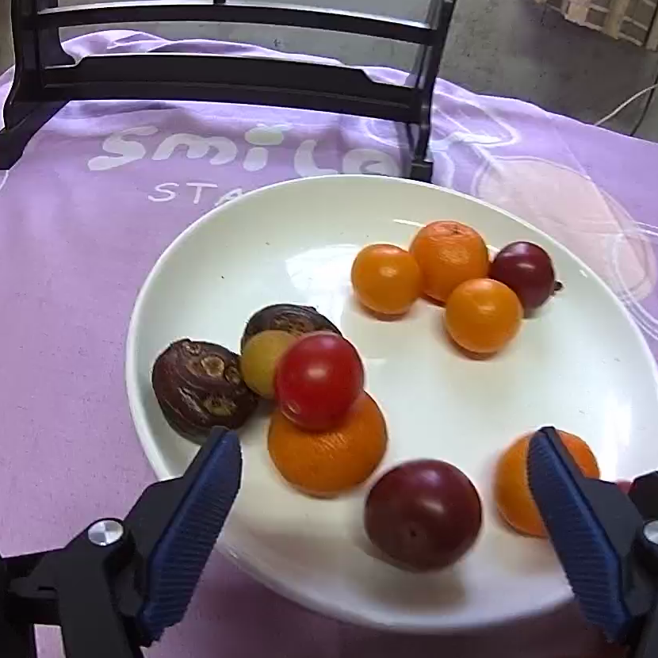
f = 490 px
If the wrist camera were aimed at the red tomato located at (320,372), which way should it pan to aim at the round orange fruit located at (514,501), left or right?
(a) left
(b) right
(b) right

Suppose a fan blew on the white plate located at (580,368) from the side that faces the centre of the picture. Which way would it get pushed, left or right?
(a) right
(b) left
(a) right

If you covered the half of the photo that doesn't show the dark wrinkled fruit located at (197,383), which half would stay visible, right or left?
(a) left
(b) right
(a) left

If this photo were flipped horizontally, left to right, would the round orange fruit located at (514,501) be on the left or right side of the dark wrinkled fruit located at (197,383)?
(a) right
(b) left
(b) left

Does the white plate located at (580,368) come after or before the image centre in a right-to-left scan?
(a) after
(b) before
(b) before

